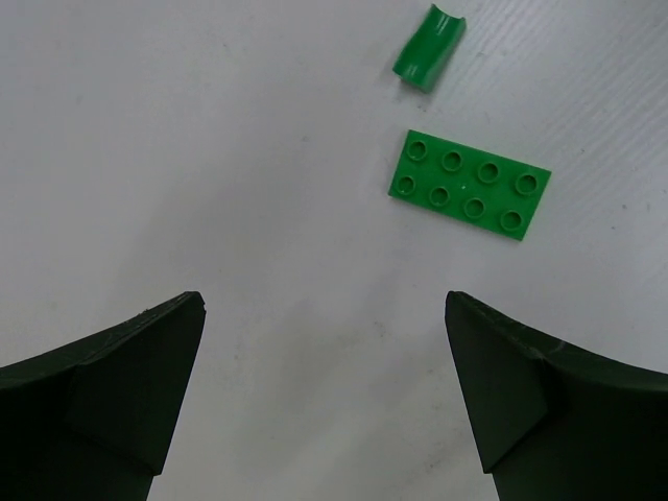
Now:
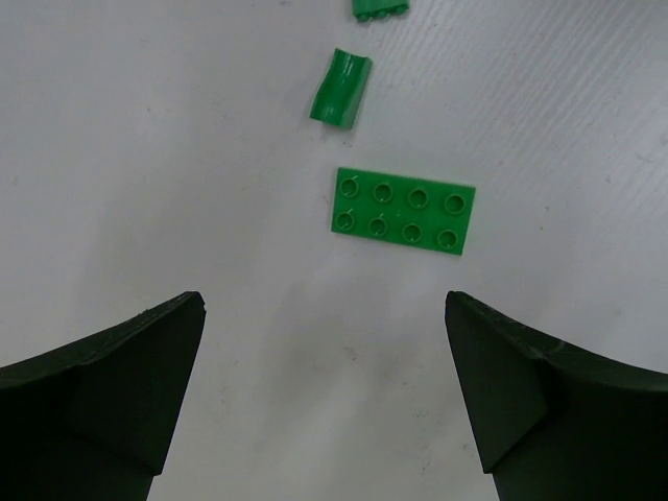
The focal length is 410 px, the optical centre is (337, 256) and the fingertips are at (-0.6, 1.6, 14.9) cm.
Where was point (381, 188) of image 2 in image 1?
[451, 156]
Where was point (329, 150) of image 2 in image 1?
[401, 112]
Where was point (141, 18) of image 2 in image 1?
out of view
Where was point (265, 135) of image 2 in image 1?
[338, 87]
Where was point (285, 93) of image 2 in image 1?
[368, 47]
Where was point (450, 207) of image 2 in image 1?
[521, 186]
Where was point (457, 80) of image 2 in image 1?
[554, 57]
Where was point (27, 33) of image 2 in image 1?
out of view
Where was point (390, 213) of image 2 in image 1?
[456, 184]
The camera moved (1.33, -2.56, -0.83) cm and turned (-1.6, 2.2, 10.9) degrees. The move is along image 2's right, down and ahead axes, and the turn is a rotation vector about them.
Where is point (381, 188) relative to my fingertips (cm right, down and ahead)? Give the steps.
Same point in image 1: (451, 156)
Lens distortion: small
Without the rotation = (451, 156) rotated by (1.6, -2.2, -10.9) degrees = (413, 126)
Shift in y = 126 - 188 = -62 px
Pixels from centre = 126 - 256 = -130 px
Depth = (focal length * move down - pixels from centre * move ahead) / shift = (410 * (-2.56) - (-130) * (-0.83)) / (-62) = (-1049.6 - 107.9) / (-62) = -1157.5 / (-62) = 18.7 cm
Right of the camera = (x - centre x) * depth / focal length = (381 - 337) * 18.7 / 410 = 2.0 cm
Down from the camera = (y - centre y) * depth / focal length = (188 - 256) * 18.7 / 410 = -3.1 cm
Offset = (right, down, depth) - fingertips = (2.0, -3.1, 18.7) - (-0.6, 1.6, 14.9) = (2.6, -4.7, 3.8) cm
If I closed now, would that point be between the fingertips? no
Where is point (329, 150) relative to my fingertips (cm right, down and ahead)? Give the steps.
Same point in image 1: (401, 112)
Lens distortion: small
Without the rotation = (401, 112) rotated by (1.6, -2.2, -10.9) degrees = (356, 92)
Shift in y = 92 - 150 = -58 px
Pixels from centre = 92 - 256 = -164 px
Depth = (focal length * move down - pixels from centre * move ahead) / shift = (410 * (-2.56) - (-164) * (-0.83)) / (-58) = (-1049.6 - 136.12) / (-58) = -1185.72 / (-58) = 20.4 cm
Right of the camera = (x - centre x) * depth / focal length = (329 - 337) * 20.4 / 410 = -0.4 cm
Down from the camera = (y - centre y) * depth / focal length = (150 - 256) * 20.4 / 410 = -5.3 cm
Offset = (right, down, depth) - fingertips = (-0.4, -5.3, 20.4) - (-0.6, 1.6, 14.9) = (0.2, -6.9, 5.5) cm
If I closed now, would that point be between the fingertips? no
